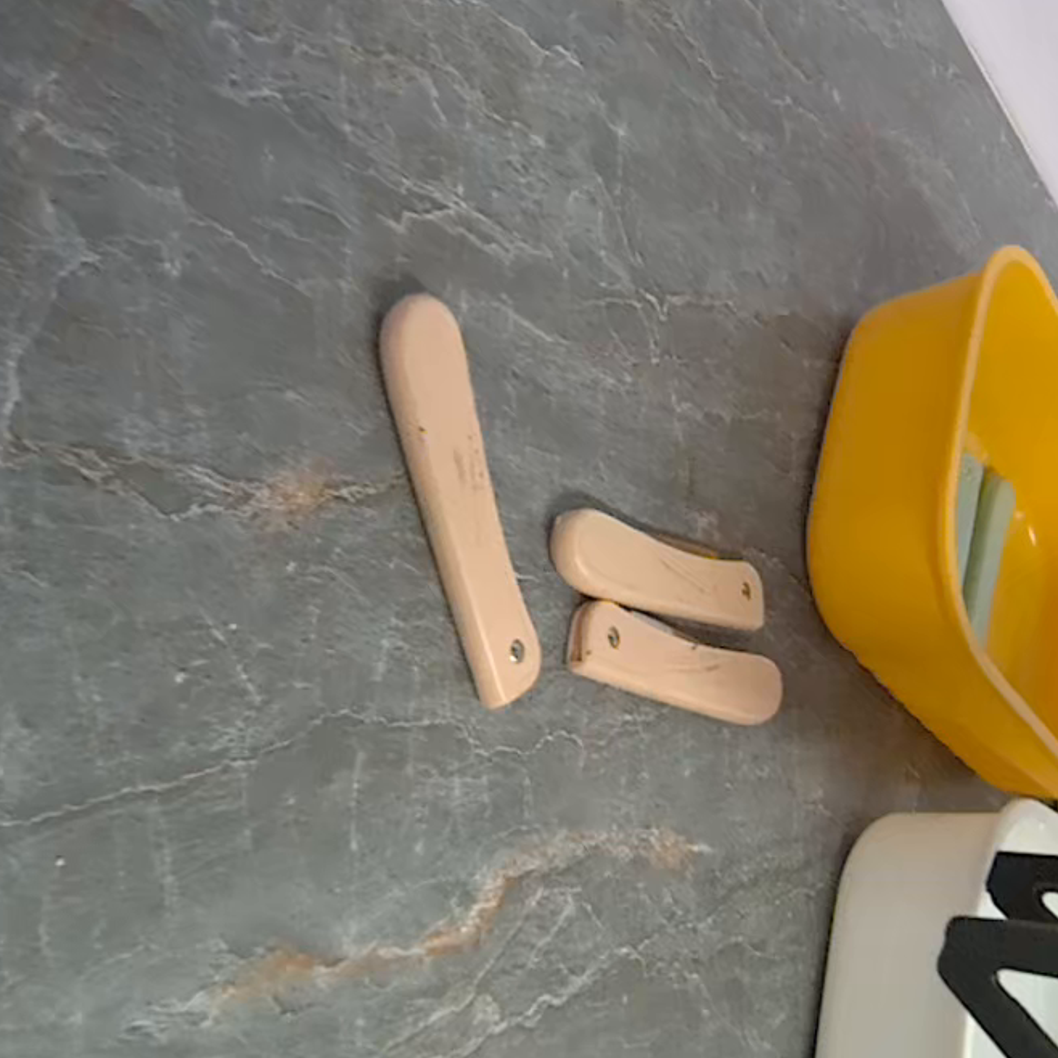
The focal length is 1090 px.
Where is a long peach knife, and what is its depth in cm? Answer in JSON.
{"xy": [428, 388], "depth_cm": 26.7}
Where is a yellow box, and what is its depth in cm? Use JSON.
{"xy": [965, 367], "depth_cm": 37.7}
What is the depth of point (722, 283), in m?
0.38
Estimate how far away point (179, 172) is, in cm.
23.2
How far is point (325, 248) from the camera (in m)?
0.26
